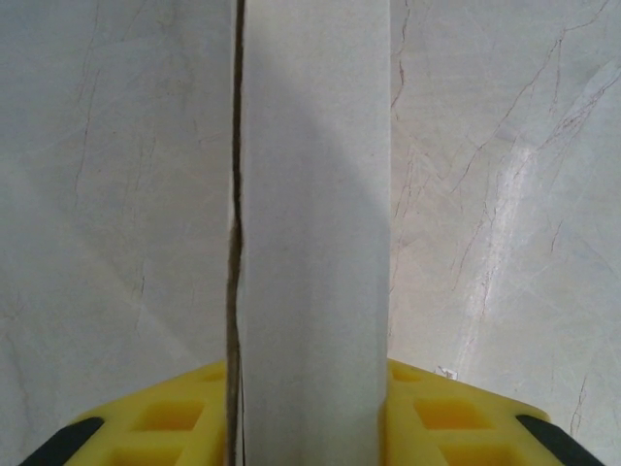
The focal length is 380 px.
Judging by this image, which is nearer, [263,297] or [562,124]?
[263,297]

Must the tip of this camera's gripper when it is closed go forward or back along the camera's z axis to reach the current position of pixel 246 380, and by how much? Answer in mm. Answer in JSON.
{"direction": "back", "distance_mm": 26}

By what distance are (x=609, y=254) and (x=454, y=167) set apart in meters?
0.10

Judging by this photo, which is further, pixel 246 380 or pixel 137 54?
pixel 137 54

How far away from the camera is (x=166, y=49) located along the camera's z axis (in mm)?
199

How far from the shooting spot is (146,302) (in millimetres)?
199

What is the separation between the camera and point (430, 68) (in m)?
0.20

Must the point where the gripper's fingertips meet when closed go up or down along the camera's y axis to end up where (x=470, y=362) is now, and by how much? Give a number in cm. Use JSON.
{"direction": "down", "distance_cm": 3.2}

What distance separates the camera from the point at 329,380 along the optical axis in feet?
0.22

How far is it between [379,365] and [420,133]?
6.27 inches

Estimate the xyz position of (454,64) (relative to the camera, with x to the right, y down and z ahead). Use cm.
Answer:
(7.9, -8.9, 19.9)

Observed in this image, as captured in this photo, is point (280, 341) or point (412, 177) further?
point (412, 177)

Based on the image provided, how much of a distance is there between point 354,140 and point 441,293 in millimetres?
155

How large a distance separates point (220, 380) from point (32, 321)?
0.18 meters

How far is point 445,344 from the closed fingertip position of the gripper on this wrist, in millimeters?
131

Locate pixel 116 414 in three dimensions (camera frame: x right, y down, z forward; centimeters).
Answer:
(-3.2, 3.1, 6.5)

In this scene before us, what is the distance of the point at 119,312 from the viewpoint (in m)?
0.20

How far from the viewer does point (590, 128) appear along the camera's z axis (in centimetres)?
19.9

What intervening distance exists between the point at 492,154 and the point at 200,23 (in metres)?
0.17

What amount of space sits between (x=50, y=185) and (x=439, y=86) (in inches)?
8.29

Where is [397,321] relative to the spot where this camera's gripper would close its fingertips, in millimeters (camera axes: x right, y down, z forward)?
(48, 11, 106)

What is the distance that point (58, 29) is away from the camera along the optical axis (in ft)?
0.65

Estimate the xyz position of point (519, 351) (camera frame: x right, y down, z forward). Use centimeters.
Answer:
(11.3, 6.2, 19.9)

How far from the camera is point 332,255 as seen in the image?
0.216 ft

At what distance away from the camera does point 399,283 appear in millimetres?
199
